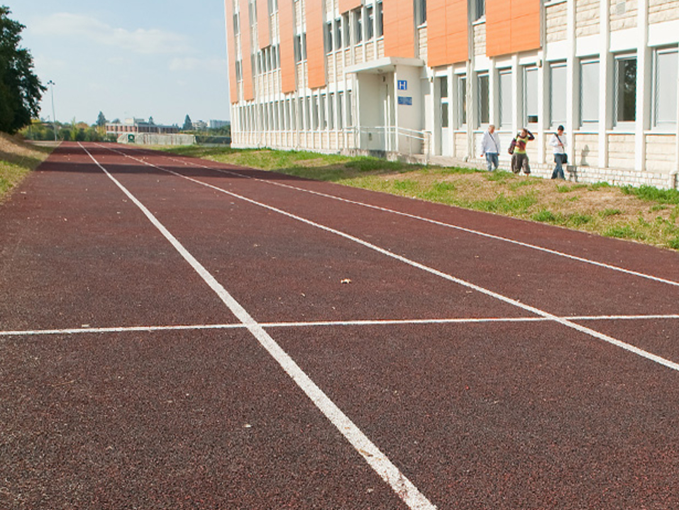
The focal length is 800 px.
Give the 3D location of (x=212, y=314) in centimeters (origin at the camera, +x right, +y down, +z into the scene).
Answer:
(-132, 61, 828)

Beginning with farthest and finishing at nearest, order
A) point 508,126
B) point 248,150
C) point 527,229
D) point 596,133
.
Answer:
point 248,150 > point 508,126 > point 596,133 > point 527,229

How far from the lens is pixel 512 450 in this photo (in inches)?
193

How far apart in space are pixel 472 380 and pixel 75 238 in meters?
9.18

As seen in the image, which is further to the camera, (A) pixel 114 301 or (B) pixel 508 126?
(B) pixel 508 126

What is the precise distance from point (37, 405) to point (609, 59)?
20.8 metres

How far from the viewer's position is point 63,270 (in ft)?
34.2

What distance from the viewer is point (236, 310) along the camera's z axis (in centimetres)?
849

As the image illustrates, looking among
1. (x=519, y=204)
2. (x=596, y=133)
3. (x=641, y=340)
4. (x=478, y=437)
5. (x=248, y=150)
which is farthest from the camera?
(x=248, y=150)

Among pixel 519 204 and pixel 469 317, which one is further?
pixel 519 204

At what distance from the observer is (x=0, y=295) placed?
28.9ft

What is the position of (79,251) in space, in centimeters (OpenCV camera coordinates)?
(-393, -6, 1205)

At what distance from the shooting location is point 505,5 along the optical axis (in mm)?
27409

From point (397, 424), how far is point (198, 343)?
8.23 ft

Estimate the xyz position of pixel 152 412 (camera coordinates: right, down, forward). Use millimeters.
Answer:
(-1273, 1070, 5430)

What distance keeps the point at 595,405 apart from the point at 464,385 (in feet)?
3.15

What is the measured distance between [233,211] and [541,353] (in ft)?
40.5

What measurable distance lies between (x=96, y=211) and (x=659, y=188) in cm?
1382

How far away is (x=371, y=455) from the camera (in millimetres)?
4800

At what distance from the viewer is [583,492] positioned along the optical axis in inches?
170

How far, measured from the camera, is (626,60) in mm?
22307

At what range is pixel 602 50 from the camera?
22.7 metres

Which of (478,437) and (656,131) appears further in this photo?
(656,131)
